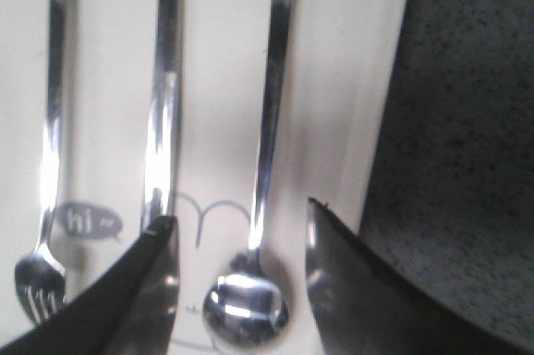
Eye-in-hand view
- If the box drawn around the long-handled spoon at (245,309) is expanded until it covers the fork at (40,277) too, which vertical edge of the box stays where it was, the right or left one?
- Right
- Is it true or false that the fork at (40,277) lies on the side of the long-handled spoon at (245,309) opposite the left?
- False
